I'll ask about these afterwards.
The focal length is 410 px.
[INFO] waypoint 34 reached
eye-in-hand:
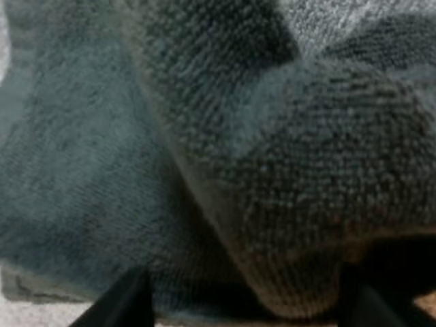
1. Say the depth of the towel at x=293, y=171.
It's 120 mm away.
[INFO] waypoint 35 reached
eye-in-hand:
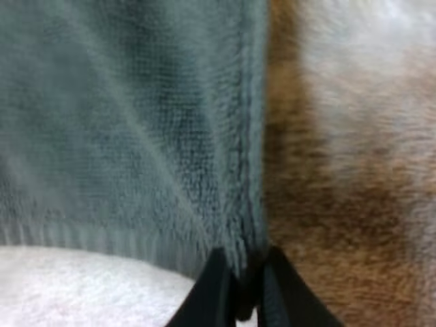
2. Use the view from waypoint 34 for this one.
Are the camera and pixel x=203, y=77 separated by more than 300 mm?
No
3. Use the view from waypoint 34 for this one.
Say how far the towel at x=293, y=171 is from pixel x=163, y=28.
About 57 mm apart.
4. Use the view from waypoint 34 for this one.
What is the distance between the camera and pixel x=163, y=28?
Close to 123 mm.
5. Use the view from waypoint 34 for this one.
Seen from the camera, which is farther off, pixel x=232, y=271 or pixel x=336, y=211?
Probably pixel x=232, y=271.
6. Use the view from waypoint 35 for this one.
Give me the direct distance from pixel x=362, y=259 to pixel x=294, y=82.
Straight line: 53 mm.
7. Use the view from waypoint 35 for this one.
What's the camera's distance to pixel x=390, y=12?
107 mm.
